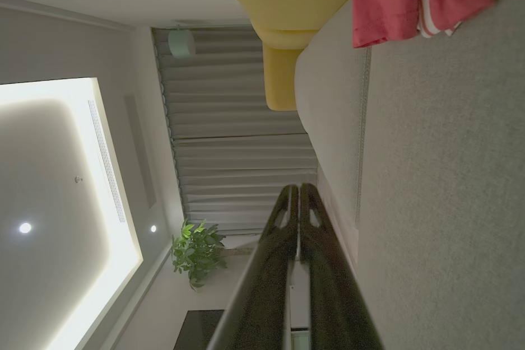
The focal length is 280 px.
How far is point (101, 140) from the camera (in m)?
2.455
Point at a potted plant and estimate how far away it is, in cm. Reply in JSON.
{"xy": [197, 247], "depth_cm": 320.1}
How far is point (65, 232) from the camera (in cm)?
209.9
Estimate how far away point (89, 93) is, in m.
2.361
